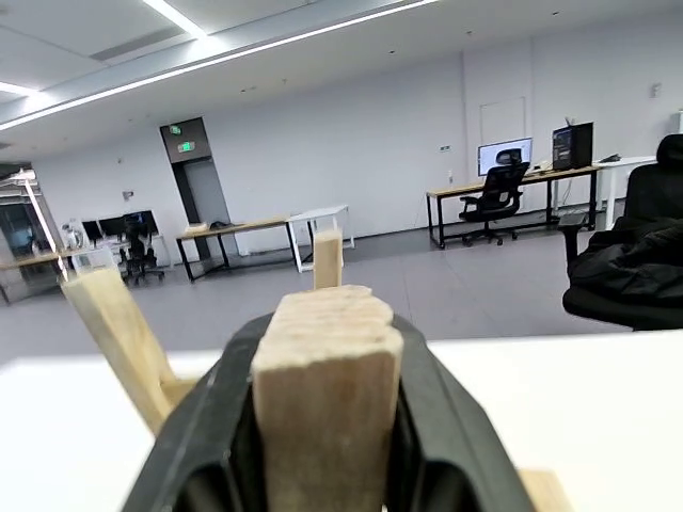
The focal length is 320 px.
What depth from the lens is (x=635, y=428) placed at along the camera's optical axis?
0.927ft

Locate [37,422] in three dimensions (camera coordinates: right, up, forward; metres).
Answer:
(-0.391, -0.187, 0.415)

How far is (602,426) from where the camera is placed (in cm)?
29.0

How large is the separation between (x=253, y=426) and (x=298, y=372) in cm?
1.3

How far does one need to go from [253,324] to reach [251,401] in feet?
0.077

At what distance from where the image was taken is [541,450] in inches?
11.04

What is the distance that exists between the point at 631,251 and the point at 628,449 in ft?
3.187

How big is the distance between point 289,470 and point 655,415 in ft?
1.257

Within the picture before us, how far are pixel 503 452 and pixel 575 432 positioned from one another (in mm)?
317

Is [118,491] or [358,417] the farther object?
[118,491]

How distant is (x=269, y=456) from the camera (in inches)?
2.43

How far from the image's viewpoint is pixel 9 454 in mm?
364

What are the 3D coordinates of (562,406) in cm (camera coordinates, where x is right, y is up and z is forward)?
(22.0, -12.5, 31.8)

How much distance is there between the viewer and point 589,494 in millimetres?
241

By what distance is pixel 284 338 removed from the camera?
6.7cm

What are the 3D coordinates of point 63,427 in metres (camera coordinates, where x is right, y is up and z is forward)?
(-0.340, -0.183, 0.396)

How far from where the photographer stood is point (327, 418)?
0.192 ft

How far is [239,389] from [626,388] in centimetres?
41.2

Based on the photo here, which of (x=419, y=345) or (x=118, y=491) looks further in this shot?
(x=118, y=491)

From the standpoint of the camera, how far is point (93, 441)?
36.3 centimetres
